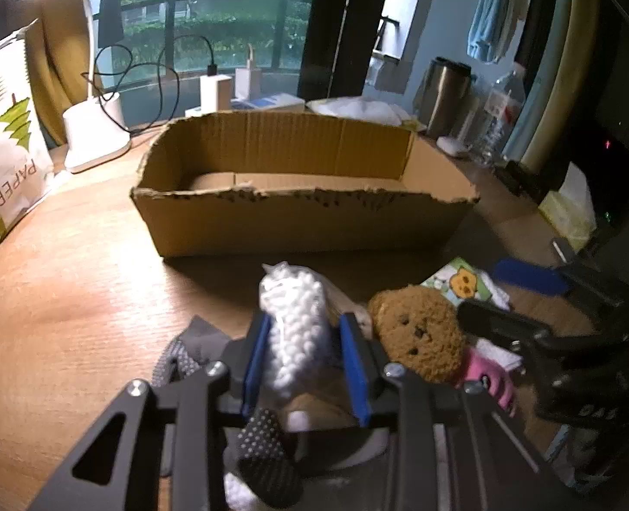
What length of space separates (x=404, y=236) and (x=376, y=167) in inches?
4.64

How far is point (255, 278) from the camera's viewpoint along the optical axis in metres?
0.188

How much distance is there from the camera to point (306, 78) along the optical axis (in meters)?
0.499

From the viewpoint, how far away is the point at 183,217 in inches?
5.87

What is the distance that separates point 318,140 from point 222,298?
18.3 centimetres

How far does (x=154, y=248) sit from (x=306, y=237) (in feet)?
0.405

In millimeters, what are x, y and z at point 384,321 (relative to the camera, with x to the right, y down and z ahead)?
(43, 40, 154)

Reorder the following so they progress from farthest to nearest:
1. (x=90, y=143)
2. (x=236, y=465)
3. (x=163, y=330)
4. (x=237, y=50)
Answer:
(x=237, y=50) → (x=90, y=143) → (x=163, y=330) → (x=236, y=465)

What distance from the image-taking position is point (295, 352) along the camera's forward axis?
0.325 feet

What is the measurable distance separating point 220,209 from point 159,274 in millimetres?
76

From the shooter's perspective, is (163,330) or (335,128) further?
(335,128)

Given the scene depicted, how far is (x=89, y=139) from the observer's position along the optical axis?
0.234 meters

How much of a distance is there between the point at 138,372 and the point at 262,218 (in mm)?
126

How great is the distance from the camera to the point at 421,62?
172.1 centimetres

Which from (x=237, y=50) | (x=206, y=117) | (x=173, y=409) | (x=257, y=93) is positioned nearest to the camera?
(x=173, y=409)

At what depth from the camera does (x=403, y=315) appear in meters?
0.148

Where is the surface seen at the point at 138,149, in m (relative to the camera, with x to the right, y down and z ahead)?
(-0.236, -0.144, 0.279)

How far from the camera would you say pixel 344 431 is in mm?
112

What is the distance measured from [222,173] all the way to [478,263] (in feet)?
0.932

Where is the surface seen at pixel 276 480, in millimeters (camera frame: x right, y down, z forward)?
(-14, 92, 79)

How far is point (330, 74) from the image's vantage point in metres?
0.488

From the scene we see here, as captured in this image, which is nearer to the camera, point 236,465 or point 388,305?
point 236,465

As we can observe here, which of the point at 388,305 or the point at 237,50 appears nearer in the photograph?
the point at 388,305
